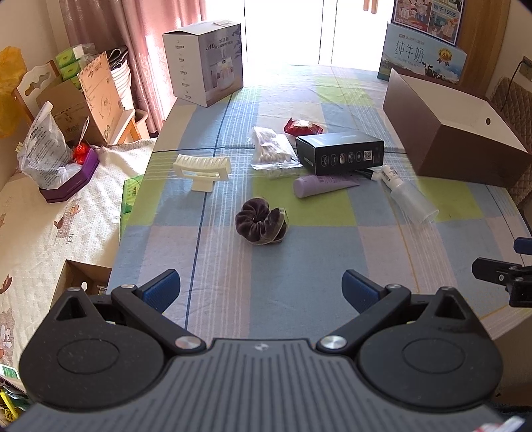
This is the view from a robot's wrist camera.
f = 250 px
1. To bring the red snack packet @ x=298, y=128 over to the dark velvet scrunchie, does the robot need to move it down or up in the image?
Down
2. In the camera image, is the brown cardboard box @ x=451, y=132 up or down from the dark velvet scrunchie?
Up
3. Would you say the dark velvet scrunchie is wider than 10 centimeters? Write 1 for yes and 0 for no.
0
